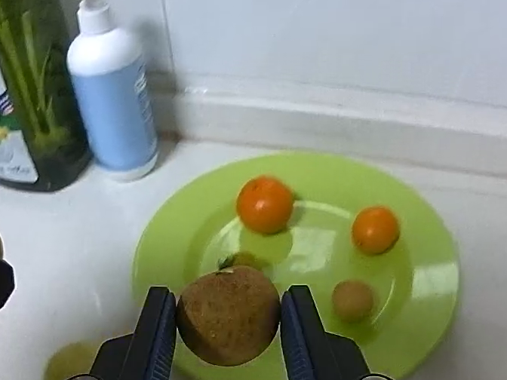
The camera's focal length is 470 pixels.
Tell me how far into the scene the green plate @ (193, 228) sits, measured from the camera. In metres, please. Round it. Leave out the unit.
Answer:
0.34
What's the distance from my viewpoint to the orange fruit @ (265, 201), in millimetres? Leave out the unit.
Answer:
325
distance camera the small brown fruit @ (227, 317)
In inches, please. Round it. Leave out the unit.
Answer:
4
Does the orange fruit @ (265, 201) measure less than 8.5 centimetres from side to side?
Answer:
Yes.
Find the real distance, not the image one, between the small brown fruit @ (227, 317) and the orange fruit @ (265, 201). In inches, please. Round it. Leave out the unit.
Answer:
8
